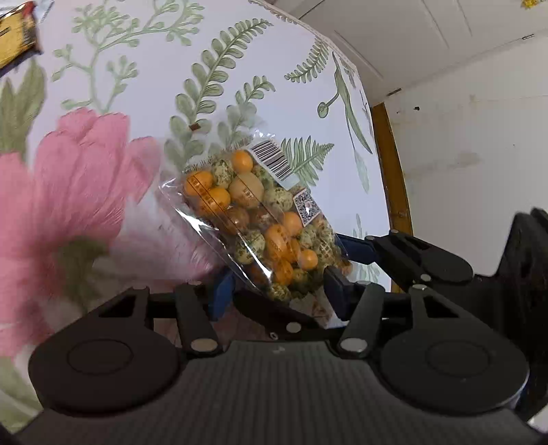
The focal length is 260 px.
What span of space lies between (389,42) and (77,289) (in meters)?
1.476

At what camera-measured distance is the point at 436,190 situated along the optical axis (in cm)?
120.9

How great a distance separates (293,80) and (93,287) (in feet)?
0.881

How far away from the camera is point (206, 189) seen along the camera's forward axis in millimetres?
139

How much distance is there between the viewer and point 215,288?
115 mm

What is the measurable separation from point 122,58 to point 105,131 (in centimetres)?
6.8

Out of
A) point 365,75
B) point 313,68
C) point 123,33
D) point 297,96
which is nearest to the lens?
point 123,33

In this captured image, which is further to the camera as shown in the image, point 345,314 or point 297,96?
point 297,96

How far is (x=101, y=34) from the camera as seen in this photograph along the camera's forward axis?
0.128m

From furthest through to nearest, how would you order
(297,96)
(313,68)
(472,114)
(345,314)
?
(472,114) → (313,68) → (297,96) → (345,314)

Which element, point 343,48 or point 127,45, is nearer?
point 127,45

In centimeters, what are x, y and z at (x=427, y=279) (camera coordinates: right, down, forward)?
(9.8, 4.4, 14.2)

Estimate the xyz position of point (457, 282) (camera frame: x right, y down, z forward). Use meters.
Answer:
(0.120, 0.047, 0.134)

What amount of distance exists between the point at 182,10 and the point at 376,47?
4.176ft

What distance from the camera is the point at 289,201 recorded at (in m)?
0.164

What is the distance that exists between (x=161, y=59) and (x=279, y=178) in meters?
0.136

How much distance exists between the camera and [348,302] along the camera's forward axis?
0.116 metres

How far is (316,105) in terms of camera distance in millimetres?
277

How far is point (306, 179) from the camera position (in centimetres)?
23.4

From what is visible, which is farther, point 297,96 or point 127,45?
point 297,96

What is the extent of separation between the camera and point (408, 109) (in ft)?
4.428

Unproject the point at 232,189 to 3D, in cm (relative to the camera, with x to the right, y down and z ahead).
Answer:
(-2.5, -1.3, 14.6)

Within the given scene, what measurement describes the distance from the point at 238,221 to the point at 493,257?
1.365 metres
